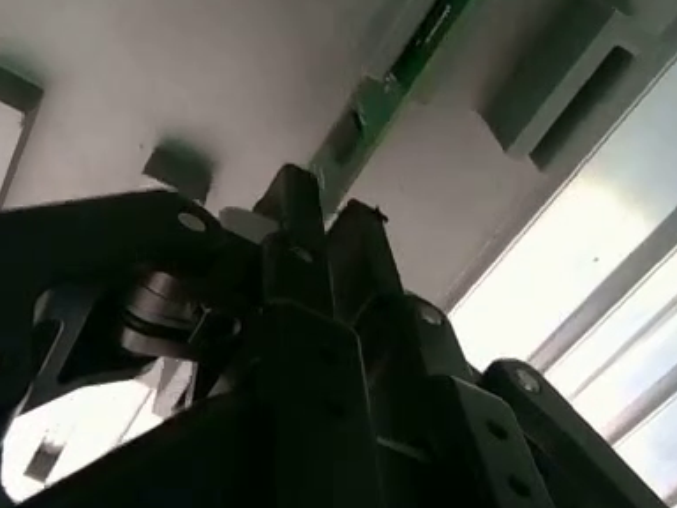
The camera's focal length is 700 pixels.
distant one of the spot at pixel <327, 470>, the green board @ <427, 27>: the green board @ <427, 27>
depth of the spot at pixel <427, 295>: 0.20 m
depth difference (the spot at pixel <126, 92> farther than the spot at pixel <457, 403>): 0.07 m
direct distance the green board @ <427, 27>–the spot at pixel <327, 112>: 0.04 m
